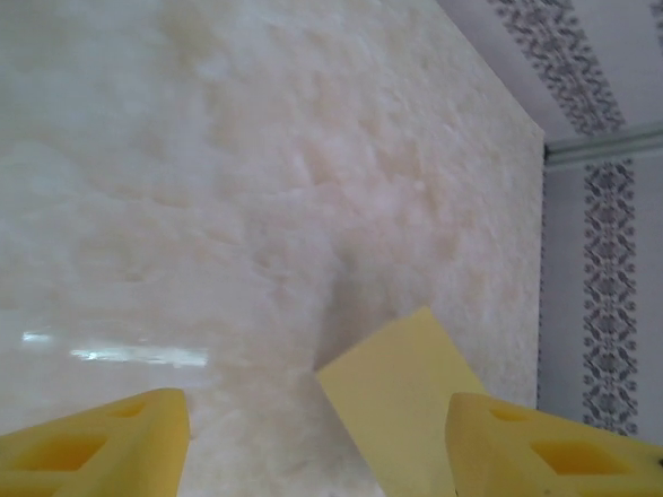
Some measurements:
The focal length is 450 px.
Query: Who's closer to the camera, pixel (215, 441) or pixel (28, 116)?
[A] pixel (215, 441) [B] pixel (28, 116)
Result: [B]
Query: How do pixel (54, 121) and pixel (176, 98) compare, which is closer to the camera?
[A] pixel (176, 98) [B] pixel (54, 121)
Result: [B]
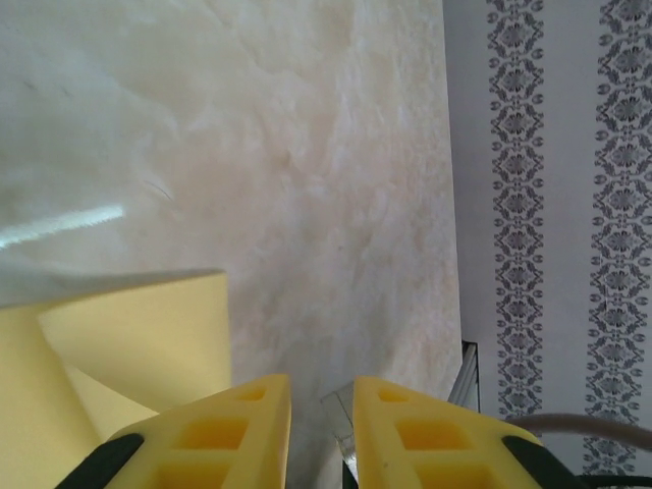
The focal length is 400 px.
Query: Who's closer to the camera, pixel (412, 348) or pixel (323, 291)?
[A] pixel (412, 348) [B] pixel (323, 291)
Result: [B]
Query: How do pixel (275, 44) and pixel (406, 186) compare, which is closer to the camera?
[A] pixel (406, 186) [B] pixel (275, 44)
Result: [B]
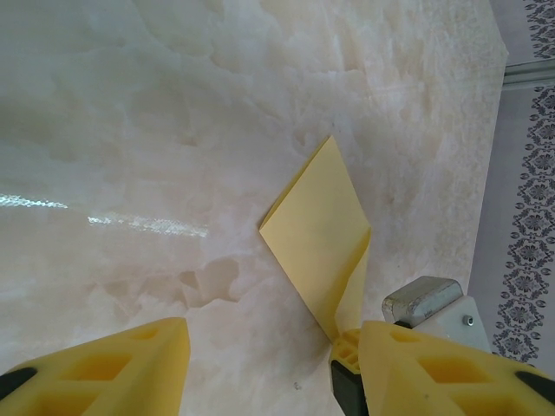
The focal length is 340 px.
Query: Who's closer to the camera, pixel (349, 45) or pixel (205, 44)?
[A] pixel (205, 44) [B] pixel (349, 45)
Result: [A]
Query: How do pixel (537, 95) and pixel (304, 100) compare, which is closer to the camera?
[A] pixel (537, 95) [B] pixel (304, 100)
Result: [B]
